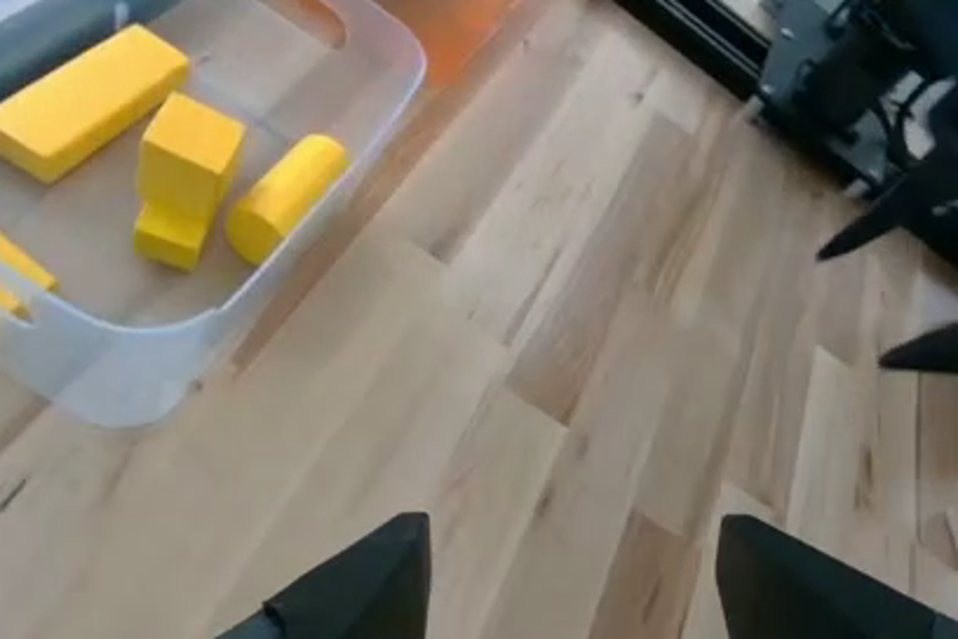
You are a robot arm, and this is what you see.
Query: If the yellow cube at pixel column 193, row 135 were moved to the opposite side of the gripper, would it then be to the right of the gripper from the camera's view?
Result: Yes
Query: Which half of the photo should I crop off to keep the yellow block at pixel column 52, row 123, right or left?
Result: Right
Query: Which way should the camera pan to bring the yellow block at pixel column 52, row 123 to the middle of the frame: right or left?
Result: Left
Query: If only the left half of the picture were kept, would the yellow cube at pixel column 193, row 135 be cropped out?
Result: No
